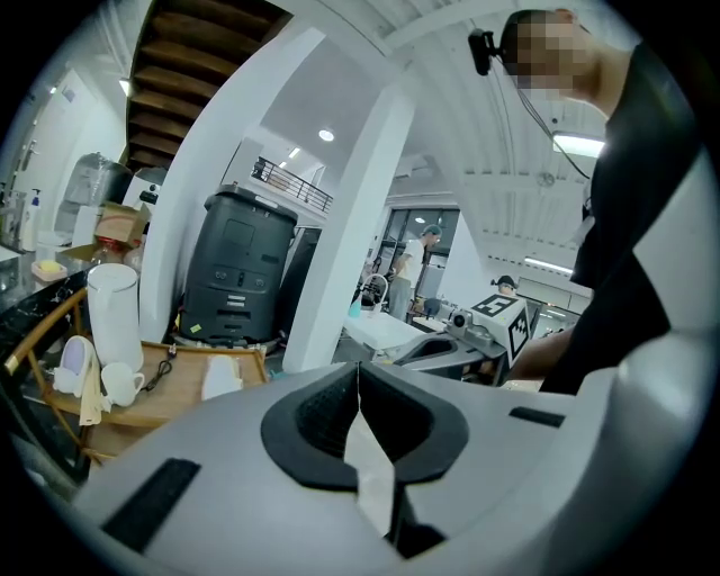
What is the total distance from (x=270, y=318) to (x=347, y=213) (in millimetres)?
847

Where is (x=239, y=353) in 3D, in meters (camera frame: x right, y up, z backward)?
(-0.436, -0.260, -0.523)

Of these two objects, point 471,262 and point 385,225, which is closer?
point 471,262

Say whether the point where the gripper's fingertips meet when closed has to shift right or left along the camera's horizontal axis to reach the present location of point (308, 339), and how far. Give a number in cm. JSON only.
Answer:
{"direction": "left", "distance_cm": 27.7}

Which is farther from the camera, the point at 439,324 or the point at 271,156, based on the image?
the point at 271,156

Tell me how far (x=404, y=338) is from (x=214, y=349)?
1022mm

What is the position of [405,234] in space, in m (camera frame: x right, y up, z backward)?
(2.004, 2.060, -6.846)

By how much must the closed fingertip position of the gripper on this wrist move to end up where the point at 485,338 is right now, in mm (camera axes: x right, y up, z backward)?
(147, -13, -62)

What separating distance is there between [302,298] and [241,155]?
1869 millimetres

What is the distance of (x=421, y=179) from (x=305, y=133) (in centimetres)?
391.5

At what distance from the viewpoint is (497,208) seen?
2314mm

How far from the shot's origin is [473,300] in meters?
4.66

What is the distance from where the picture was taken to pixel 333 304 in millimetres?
921

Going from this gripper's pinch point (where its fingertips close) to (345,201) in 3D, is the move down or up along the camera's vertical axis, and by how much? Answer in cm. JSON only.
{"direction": "up", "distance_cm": 51.2}

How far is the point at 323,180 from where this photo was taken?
18.419ft

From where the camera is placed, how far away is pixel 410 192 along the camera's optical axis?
6.01m

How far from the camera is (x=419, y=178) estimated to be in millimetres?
5004

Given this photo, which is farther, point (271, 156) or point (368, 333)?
point (271, 156)

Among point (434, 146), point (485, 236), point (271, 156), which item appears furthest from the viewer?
point (271, 156)

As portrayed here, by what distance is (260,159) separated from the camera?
170.02 inches

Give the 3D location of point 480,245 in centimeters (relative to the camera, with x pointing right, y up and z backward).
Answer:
(322.7, 98.8, -383.1)

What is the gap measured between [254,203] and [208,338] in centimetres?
82.7

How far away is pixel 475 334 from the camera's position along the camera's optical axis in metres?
0.18

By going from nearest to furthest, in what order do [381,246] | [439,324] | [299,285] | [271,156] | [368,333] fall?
[368,333], [299,285], [439,324], [271,156], [381,246]

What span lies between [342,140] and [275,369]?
17.617 ft

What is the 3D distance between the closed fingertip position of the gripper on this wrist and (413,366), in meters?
0.08

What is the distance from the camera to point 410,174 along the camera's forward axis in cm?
494.6
